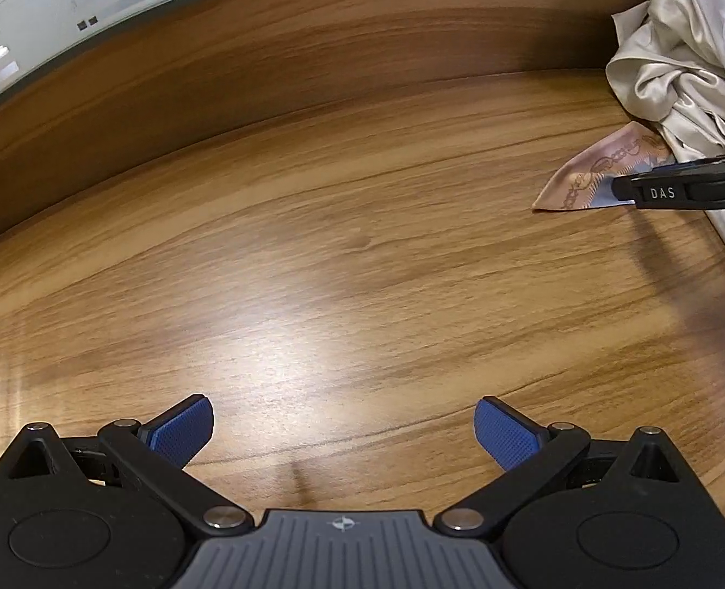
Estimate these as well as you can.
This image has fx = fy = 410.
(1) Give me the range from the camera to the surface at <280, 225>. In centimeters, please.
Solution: 26.8 centimeters
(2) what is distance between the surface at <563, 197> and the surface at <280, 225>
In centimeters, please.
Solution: 19.9 centimeters
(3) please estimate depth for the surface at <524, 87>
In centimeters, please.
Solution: 33.2 centimeters
